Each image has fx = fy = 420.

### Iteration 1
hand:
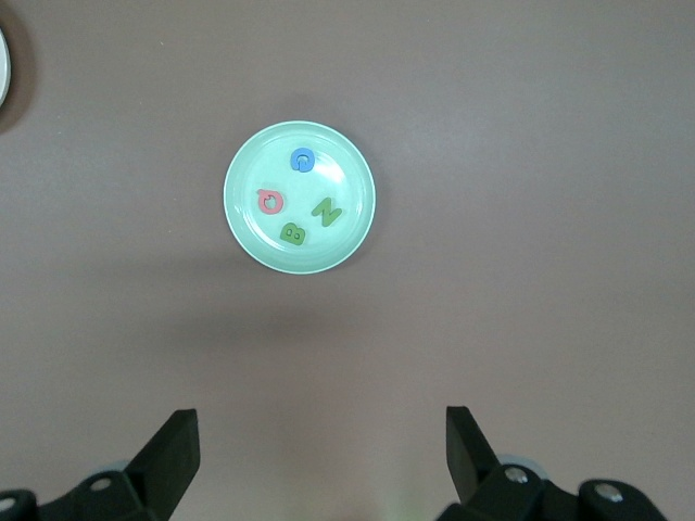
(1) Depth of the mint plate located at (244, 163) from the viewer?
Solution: 0.551 metres, roughly.
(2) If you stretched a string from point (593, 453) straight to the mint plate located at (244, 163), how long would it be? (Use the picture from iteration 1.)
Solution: Close to 0.661 metres.

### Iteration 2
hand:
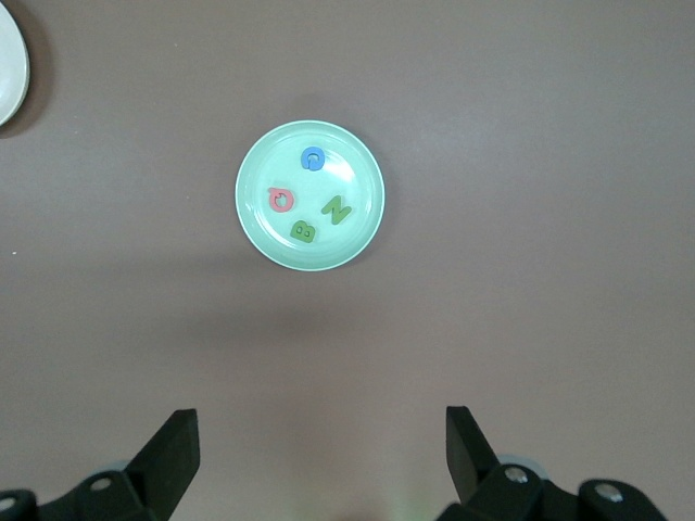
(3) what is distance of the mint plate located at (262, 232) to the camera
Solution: Depth: 0.577 metres.
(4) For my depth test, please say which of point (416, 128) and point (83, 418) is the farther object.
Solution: Point (83, 418) is further.
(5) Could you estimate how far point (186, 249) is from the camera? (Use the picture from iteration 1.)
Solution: It's about 0.586 metres away.

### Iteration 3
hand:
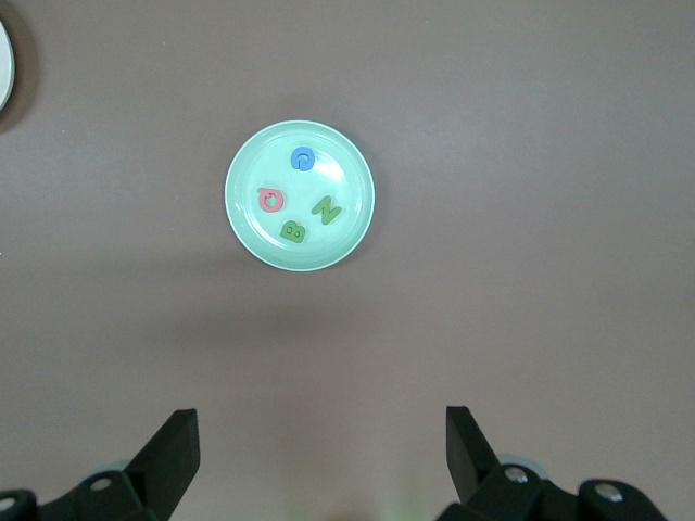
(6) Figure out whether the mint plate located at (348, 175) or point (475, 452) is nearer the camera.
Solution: Point (475, 452), I think.
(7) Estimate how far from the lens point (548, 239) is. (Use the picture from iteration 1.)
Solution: Estimated at 0.577 metres.

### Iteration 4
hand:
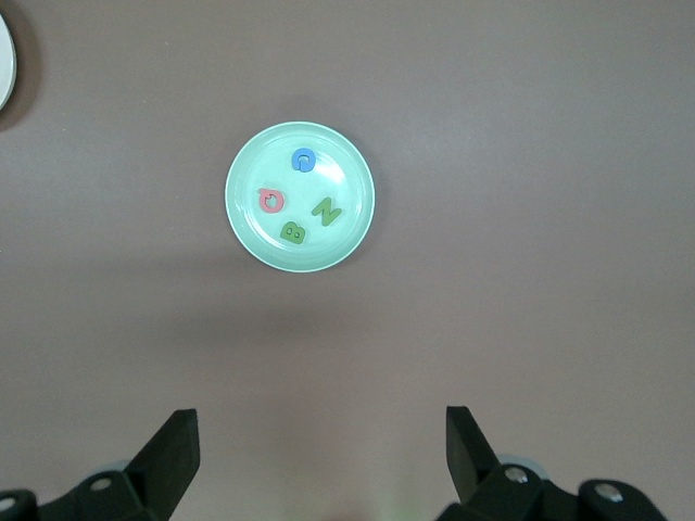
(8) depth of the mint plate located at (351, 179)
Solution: It's 0.570 metres away.
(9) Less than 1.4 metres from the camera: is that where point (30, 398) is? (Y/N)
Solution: Y.
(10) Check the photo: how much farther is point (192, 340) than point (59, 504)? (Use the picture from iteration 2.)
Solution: It's 0.517 metres farther away.
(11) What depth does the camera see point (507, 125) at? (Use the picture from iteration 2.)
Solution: I'd say 0.558 metres.
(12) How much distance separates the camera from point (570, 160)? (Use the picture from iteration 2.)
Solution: Point (570, 160) sits about 0.562 metres away.
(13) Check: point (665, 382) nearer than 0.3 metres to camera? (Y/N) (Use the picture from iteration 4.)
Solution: N.
